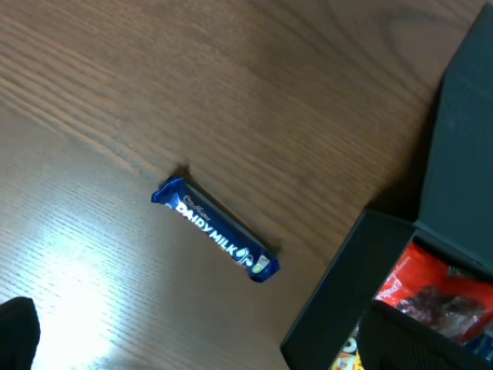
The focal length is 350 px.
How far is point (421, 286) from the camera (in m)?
0.32
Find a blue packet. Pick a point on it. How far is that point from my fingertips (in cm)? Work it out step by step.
Where the fingertips would meet: pixel (191, 317), depth ≈ 9.5 cm
Blue packet: pixel (177, 194), depth ≈ 33.3 cm
Ahead = object depth − fingertip depth = 33.3 − 9.5 = 23.8 cm
Right of the fingertips ≈ -1.6 cm
Down from the fingertips ≈ -3.3 cm
Total distance = √(ahead² + right² + down²) = √(23.8² + (-1.6)² + (-3.3)²) = 24.1 cm
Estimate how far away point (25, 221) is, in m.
0.35
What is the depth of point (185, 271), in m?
0.37
